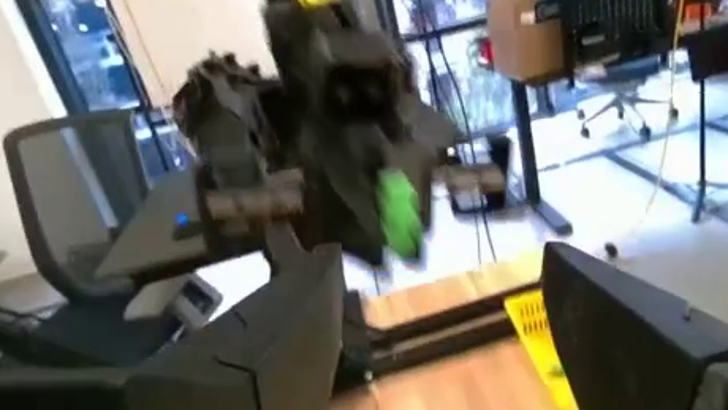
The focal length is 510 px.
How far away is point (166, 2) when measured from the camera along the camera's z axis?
2858 millimetres

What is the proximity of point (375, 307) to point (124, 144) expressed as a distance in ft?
3.485

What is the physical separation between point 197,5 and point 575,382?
10.457ft

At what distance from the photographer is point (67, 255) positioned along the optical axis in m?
1.651

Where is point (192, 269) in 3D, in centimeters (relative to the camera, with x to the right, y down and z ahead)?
(-34.0, 12.8, 106.0)

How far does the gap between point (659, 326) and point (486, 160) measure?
0.261m

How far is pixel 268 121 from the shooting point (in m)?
0.381

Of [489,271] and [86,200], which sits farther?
[86,200]

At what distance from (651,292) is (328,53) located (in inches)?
10.00

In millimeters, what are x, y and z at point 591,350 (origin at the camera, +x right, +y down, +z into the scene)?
(37, 24, 83)

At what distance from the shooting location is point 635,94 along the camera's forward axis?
3.409m

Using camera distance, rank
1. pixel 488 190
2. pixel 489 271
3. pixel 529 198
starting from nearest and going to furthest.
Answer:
1. pixel 488 190
2. pixel 489 271
3. pixel 529 198

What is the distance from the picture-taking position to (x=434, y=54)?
3.471 metres

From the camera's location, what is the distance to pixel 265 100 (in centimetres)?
37.7

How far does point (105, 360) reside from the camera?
2.089 feet

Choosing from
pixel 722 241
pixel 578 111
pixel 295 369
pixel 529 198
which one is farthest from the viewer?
pixel 578 111

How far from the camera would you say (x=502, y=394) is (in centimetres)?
59.6

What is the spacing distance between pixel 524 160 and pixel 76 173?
2070 millimetres

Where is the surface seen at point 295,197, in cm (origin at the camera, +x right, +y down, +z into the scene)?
(-3.7, -0.5, 28.3)

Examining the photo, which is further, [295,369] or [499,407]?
[499,407]

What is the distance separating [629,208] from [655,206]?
12.6 cm

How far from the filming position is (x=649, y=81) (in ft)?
11.162

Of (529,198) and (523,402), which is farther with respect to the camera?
(529,198)
